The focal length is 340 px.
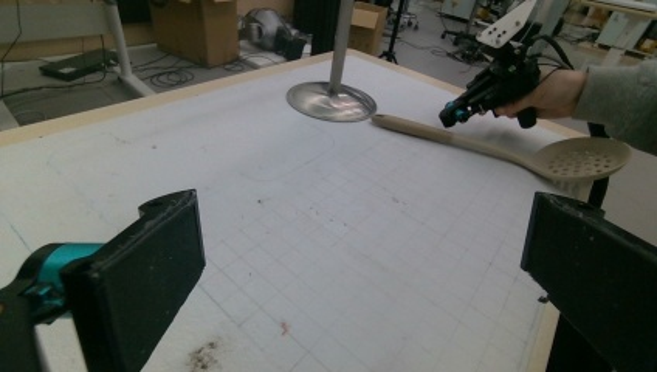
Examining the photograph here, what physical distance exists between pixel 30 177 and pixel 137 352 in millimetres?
365

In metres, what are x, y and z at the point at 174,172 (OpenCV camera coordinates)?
(-0.164, -0.014, 0.358)

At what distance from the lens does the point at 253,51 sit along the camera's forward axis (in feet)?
8.081

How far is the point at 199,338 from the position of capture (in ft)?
0.736

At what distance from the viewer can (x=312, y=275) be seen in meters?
0.279

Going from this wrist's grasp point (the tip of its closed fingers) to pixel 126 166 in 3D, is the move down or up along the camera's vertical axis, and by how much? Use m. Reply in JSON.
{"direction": "up", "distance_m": 0.028}

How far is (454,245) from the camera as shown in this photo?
0.330m

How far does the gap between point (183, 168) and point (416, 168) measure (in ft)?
0.915

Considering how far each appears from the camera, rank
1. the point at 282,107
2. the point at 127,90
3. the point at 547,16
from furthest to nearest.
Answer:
the point at 547,16 > the point at 127,90 > the point at 282,107

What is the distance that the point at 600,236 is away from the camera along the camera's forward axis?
0.233 ft

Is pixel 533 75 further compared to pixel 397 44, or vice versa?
pixel 397 44

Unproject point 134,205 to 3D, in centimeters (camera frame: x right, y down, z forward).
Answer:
(-18.1, 1.8, 31.2)

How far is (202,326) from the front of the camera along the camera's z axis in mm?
232

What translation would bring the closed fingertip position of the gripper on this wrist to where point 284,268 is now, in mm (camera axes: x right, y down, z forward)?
(-46, 61, 166)

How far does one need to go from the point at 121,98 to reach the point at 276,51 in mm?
1146

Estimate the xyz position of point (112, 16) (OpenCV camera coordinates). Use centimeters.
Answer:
(-104.9, -82.4, 161.8)

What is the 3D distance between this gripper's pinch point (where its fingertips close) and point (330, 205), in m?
0.238

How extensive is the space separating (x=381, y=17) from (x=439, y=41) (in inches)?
46.70

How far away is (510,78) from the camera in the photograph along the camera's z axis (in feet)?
1.460

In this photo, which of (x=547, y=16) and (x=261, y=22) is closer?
(x=261, y=22)

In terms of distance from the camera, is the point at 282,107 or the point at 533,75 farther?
the point at 282,107

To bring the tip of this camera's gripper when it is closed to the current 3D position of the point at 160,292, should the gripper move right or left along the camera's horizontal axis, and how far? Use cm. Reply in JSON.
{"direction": "left", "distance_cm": 4.5}

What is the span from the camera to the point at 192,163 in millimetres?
375

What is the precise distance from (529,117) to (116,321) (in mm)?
546

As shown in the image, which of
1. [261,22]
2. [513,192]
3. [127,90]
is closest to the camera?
[513,192]

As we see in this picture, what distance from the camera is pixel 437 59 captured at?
9.964 feet

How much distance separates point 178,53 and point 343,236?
7.765 ft
